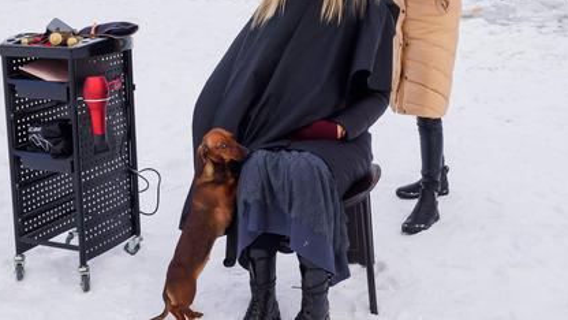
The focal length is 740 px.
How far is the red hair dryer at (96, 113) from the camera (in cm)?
269.3
